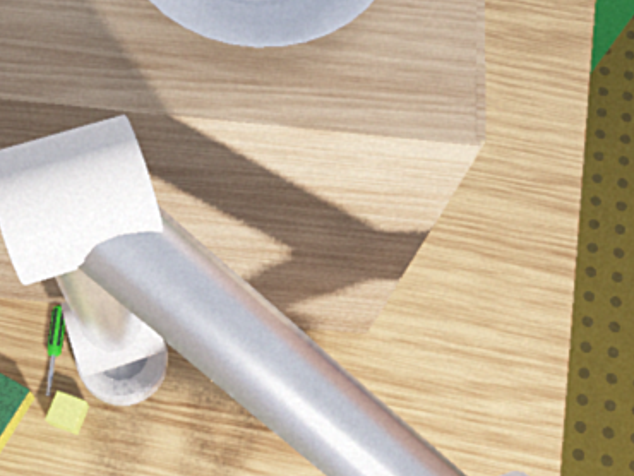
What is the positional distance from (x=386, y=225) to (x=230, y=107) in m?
0.201

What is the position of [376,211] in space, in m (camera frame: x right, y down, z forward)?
(0.047, -0.021, 0.753)

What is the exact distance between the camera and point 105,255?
0.501m

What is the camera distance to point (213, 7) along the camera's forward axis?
0.651 meters

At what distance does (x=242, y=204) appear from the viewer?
75.5 cm

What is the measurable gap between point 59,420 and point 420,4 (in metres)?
0.572

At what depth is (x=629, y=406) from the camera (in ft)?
6.542

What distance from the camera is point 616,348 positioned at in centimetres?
204.0

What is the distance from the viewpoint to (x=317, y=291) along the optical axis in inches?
37.13

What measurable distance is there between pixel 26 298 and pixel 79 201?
589 millimetres

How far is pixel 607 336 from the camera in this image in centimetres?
204.8

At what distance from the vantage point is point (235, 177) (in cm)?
70.9

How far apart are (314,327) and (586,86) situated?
0.488 metres

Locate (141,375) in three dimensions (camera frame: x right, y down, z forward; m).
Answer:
(-0.190, 0.149, 0.982)
